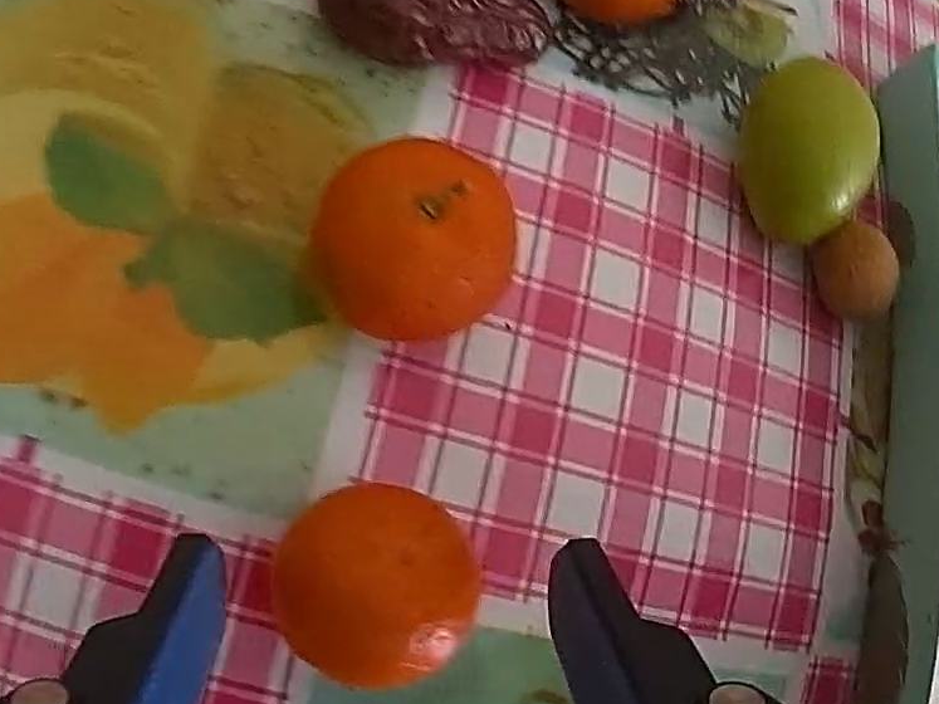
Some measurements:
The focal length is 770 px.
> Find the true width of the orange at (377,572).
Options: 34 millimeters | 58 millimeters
34 millimeters
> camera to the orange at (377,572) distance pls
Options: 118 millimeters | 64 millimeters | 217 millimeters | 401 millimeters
118 millimeters
